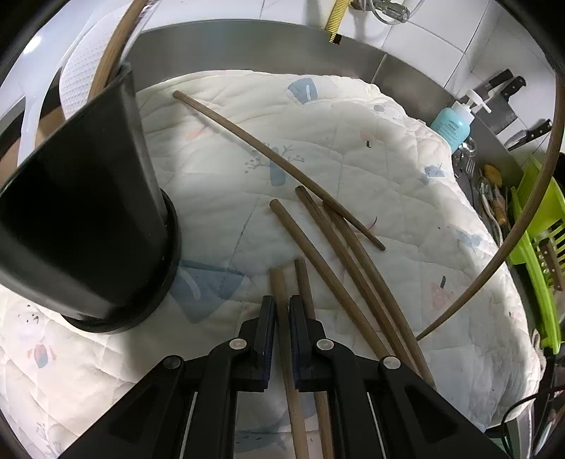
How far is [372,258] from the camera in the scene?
156mm

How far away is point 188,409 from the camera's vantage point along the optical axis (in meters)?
0.057

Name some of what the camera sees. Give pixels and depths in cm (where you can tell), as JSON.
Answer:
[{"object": "black utensil holder", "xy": [88, 212]}, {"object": "green rack", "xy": [536, 247]}, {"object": "white quilted cloth", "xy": [212, 159], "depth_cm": 16.8}]

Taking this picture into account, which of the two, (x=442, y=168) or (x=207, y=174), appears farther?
(x=442, y=168)

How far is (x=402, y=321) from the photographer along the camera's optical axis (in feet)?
0.433

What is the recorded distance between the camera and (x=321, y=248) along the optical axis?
15.0cm

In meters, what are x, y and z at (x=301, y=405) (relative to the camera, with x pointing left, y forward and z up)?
(-0.011, 0.100, -0.092)

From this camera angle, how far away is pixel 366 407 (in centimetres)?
4.8

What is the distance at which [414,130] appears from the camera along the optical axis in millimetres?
275

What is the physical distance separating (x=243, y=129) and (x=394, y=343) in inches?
9.01

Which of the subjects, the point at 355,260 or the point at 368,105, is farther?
the point at 368,105

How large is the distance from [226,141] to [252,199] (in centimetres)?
7.3

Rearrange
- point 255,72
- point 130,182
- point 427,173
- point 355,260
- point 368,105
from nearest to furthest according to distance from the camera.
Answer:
1. point 130,182
2. point 355,260
3. point 255,72
4. point 427,173
5. point 368,105

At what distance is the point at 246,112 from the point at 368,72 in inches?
12.91

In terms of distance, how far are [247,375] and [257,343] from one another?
0.053ft

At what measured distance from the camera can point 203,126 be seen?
18.3 cm

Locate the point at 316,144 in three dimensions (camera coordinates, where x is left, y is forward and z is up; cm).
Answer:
(-3.4, 20.4, 10.2)

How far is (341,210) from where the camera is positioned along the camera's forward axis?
16.7 cm
